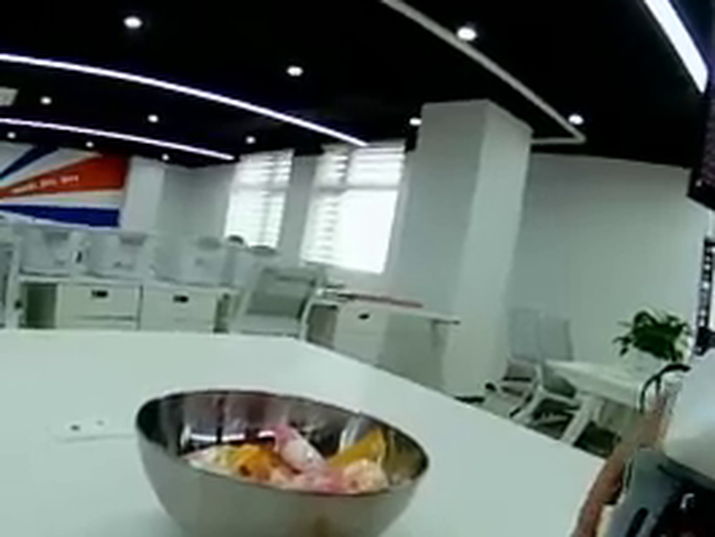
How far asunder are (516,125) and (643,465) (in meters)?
4.844

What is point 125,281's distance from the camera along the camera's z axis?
2.422 meters

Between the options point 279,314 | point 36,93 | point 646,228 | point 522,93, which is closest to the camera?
point 279,314

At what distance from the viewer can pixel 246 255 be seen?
2891 mm

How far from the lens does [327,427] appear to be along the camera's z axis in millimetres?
452

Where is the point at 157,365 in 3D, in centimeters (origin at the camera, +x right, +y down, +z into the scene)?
(-32.2, 14.8, 87.0)

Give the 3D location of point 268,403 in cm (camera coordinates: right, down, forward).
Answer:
(-7.3, 11.0, 45.3)

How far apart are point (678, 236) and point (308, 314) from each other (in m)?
3.389

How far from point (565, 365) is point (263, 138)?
5121 mm

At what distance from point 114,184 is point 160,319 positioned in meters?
4.550

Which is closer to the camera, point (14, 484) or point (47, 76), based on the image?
point (14, 484)

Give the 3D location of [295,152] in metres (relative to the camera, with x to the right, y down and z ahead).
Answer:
(-0.696, -1.382, 6.595)

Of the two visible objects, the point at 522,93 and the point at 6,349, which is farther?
the point at 522,93

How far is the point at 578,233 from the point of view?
5.096 m

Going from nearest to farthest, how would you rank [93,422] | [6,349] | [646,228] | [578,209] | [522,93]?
[93,422] → [6,349] → [522,93] → [646,228] → [578,209]

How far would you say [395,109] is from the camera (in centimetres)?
552.1

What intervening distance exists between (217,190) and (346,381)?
5957 mm

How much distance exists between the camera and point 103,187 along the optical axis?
6382 millimetres

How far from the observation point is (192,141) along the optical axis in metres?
6.576

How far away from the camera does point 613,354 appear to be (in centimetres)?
463.1

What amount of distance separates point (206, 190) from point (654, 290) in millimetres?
4961

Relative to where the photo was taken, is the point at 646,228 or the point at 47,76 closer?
the point at 646,228

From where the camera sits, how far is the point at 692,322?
419.9cm
